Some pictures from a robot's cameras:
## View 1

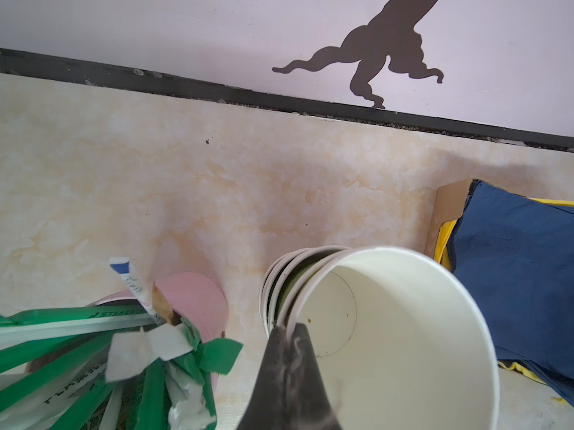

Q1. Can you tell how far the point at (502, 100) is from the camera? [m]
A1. 0.390

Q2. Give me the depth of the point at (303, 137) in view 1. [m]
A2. 0.354

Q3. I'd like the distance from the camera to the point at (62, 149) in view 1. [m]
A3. 0.296

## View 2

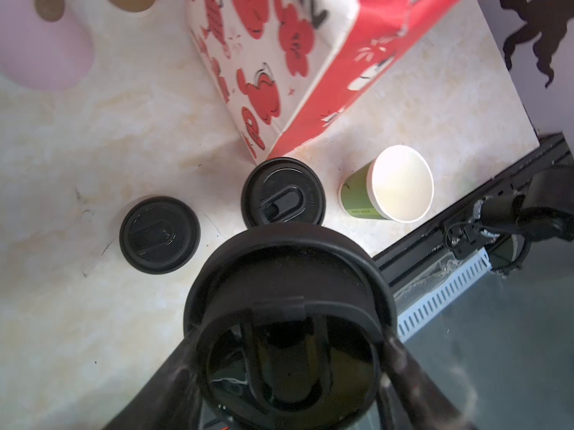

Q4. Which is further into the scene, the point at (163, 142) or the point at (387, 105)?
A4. point at (387, 105)

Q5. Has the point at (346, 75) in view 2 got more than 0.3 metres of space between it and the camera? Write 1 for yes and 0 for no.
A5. 0

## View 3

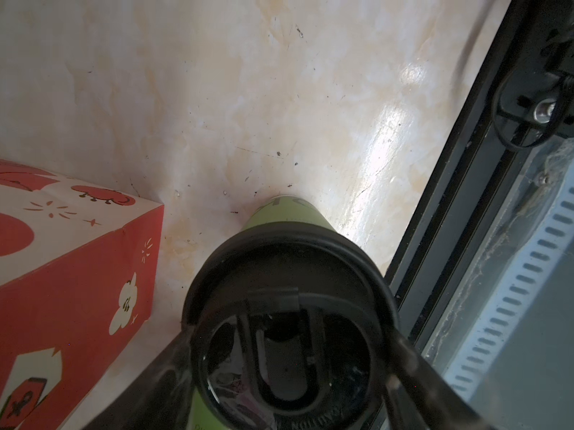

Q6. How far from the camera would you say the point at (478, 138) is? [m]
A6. 0.186

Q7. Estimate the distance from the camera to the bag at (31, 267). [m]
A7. 0.098

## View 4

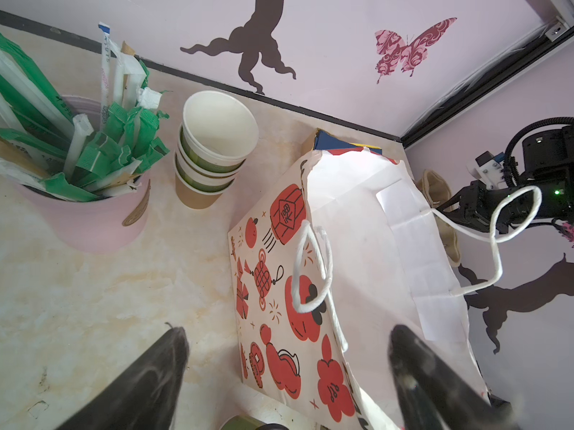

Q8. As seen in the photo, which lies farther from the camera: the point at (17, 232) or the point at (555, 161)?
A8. point at (555, 161)

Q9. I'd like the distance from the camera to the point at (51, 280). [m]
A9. 0.287

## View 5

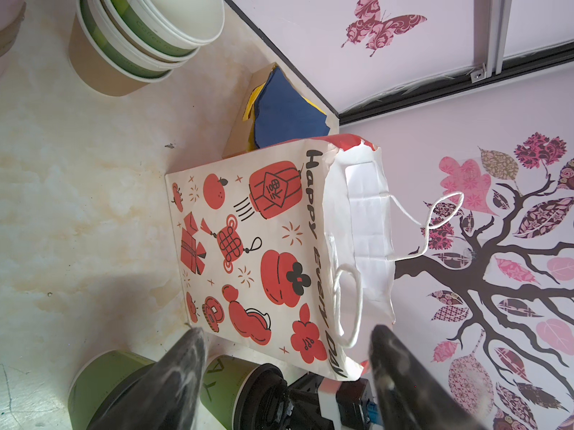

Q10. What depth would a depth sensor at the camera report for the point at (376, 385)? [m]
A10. 0.092

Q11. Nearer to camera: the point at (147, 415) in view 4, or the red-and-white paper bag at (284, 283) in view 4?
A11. point at (147, 415) in view 4

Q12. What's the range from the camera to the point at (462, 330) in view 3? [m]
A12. 0.231

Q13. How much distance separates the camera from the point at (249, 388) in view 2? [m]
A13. 0.086

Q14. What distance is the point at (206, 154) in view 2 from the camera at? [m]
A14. 0.333

